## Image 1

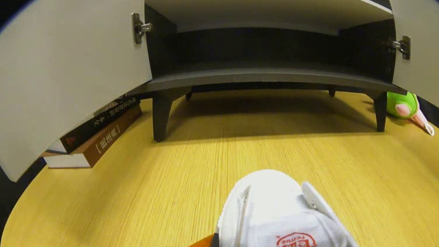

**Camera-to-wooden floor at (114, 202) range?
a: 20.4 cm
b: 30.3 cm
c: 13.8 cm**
a

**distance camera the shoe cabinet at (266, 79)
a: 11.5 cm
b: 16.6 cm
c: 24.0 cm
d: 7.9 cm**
c

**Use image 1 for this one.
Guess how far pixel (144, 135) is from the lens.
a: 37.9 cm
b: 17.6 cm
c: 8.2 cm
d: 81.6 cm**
a

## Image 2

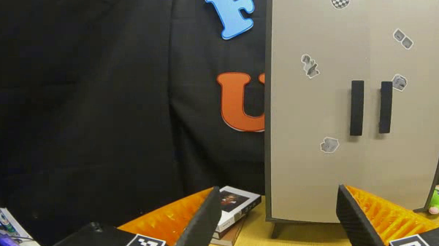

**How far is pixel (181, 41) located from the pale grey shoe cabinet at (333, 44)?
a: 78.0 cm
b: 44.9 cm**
a

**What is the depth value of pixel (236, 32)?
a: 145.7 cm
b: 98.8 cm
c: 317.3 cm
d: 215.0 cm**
b

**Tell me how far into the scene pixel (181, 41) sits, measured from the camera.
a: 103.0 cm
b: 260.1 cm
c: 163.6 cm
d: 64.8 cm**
a

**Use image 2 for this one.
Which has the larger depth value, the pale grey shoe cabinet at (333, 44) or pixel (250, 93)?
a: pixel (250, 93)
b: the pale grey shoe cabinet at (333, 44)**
a

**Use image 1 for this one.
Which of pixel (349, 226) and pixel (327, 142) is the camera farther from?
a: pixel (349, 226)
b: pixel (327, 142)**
b

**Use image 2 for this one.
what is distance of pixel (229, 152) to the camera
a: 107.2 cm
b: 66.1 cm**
a

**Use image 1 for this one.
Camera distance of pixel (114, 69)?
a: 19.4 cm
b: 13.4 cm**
a

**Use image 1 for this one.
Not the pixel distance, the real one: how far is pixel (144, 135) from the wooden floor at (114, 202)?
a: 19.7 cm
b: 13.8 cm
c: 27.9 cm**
a

